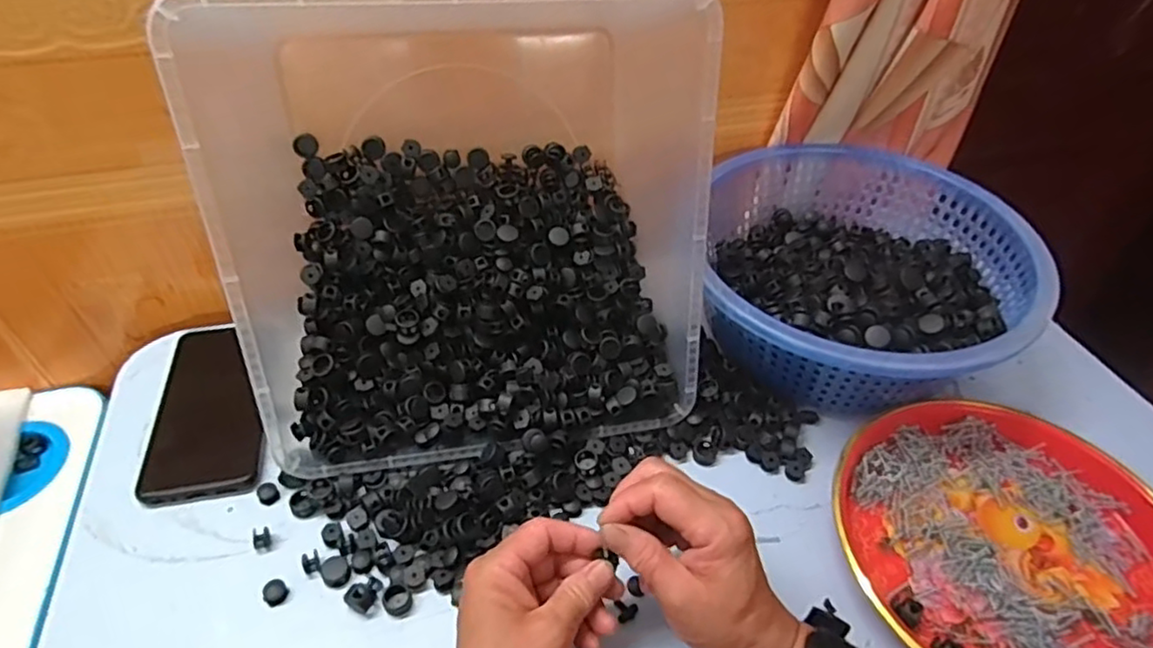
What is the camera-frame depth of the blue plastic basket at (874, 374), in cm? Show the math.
Opposite edges: (704, 278), (1060, 278)
Actual span across the view ≈ 29.7 cm
Apparent span = 1060 - 704 = 356 px
Focal length ≈ 640 px
Distance from the camera = focal length * actual span / apparent span = 640 * 29.7 / 356 = 53.4 cm
